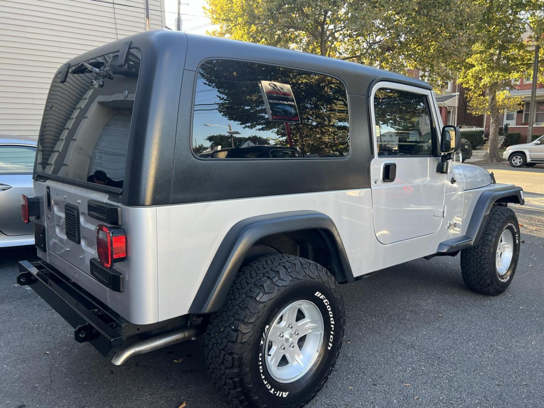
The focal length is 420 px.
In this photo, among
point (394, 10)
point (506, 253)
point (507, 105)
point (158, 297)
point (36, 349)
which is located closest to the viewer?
point (158, 297)

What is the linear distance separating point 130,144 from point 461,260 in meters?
3.62

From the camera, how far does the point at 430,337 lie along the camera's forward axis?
352 centimetres

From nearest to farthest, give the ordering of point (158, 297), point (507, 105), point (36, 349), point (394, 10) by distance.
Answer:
1. point (158, 297)
2. point (36, 349)
3. point (394, 10)
4. point (507, 105)

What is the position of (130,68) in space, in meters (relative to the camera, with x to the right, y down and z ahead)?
(-0.75, -0.72, 2.23)

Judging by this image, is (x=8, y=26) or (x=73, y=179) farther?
(x=8, y=26)

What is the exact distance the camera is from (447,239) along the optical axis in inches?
155

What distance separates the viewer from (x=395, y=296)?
4.42 meters

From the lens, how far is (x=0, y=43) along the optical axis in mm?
9211

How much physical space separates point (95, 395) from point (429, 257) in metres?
2.98

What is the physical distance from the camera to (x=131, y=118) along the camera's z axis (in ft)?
7.20

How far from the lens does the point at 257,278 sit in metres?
2.37

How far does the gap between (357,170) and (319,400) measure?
157cm

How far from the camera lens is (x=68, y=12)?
9.78m

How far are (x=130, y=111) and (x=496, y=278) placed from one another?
3881mm

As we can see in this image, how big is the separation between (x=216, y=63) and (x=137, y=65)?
42 centimetres

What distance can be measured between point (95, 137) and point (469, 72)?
21.4 meters

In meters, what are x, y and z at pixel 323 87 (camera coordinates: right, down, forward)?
(0.35, -0.80, 2.88)

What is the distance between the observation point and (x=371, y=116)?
3.16 meters

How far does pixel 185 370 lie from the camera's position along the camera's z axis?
298 centimetres

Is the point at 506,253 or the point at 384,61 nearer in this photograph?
the point at 506,253

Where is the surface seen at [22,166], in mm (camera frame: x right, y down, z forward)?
(-2914, -435, 4918)
